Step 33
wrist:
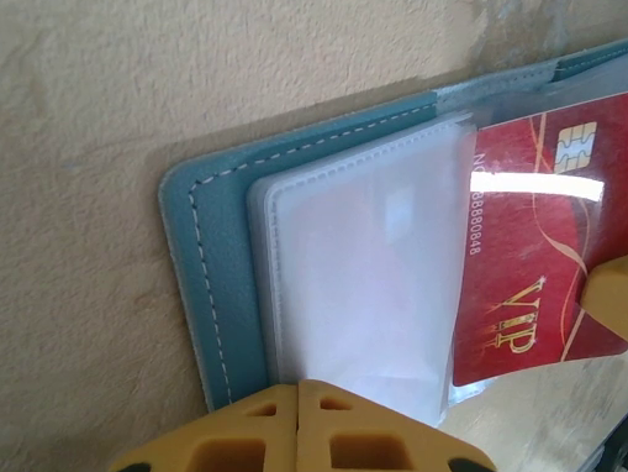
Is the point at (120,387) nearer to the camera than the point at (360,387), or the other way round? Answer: It's the point at (120,387).
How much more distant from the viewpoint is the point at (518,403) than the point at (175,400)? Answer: About 12.9 centimeters.
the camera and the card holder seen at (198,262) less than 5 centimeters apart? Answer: No
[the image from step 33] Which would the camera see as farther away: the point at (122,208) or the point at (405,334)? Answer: The point at (405,334) is deeper.
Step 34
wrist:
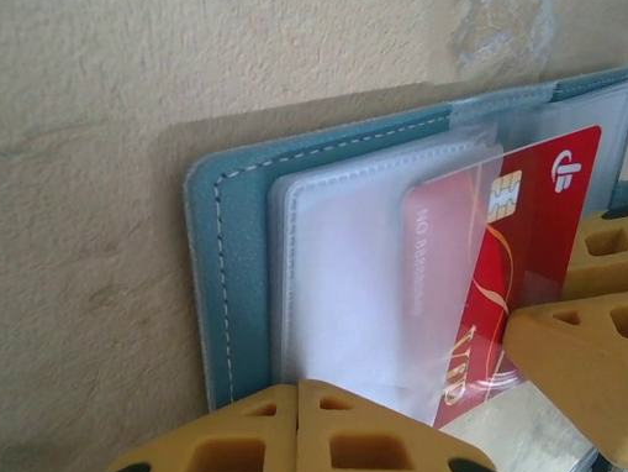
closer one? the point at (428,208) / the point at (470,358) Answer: The point at (428,208), by the look of it.
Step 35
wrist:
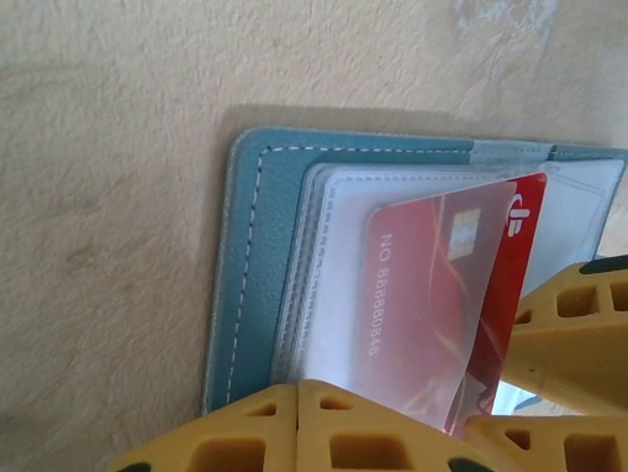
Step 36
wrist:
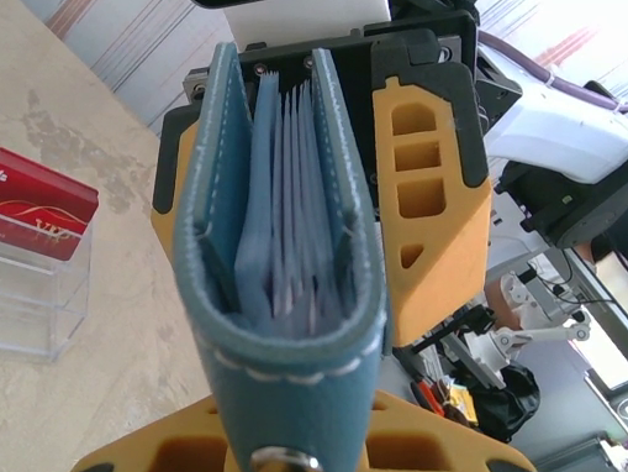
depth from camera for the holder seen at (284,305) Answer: Estimated at 5.6 centimeters.
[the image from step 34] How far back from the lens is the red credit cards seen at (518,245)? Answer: I'd say 11.8 centimeters.
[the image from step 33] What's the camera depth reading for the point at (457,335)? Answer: I'd estimate 13.1 centimeters.
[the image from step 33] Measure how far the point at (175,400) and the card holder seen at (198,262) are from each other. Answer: Roughly 2.8 centimeters.
